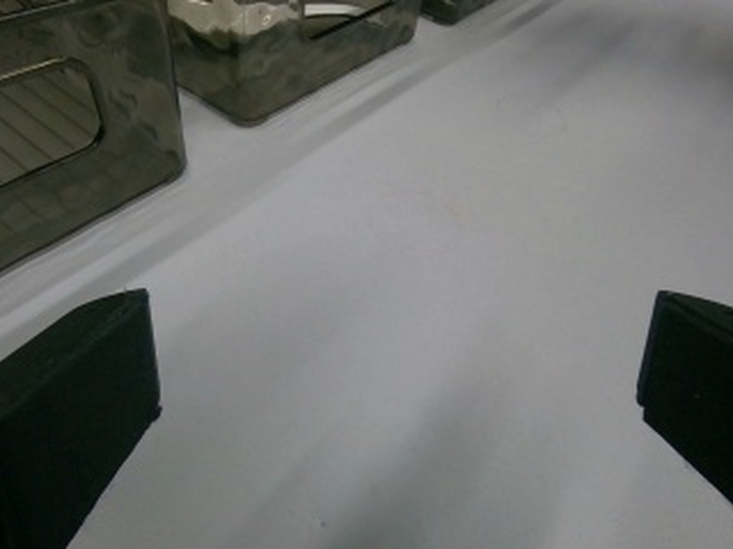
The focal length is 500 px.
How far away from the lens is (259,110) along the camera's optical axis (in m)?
0.232

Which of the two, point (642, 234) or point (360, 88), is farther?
point (360, 88)

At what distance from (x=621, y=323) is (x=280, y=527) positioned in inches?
5.68

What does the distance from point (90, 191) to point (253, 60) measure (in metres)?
0.088

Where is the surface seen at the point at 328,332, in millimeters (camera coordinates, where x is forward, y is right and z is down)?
(170, -13, 20)

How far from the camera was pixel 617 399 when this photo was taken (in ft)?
0.562

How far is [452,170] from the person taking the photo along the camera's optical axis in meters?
0.237

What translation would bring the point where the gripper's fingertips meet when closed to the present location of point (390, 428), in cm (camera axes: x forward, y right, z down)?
(3.8, 0.1, 4.0)

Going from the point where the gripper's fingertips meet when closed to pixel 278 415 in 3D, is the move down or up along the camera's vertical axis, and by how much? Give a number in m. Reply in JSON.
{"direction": "down", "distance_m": 0.035}

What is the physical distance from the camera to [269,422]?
5.78 inches

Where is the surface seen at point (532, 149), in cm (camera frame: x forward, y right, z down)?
(25.9, 8.6, -6.4)

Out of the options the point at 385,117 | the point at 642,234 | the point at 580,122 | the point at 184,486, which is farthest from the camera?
the point at 580,122

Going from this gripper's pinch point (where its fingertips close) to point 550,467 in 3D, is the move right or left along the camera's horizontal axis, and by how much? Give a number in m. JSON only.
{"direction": "right", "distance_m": 0.049}

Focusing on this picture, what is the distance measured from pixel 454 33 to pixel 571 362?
0.245 metres

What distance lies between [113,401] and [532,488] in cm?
12.3

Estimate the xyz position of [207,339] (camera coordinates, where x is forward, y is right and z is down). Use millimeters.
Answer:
(161, -52, 21)

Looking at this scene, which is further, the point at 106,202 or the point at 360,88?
the point at 360,88

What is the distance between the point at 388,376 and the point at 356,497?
0.040 m

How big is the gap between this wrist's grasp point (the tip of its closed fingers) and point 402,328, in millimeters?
63

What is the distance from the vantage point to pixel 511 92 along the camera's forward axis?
0.293 meters

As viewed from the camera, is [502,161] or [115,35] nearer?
[115,35]

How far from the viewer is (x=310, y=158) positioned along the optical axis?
227mm

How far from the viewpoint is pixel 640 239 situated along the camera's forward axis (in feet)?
0.743

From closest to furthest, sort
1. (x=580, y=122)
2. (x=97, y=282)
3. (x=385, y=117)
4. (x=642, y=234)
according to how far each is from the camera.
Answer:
1. (x=97, y=282)
2. (x=642, y=234)
3. (x=385, y=117)
4. (x=580, y=122)

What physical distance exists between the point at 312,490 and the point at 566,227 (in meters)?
0.158

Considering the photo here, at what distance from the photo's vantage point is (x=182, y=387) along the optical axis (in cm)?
14.9

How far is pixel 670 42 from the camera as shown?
14.63 inches
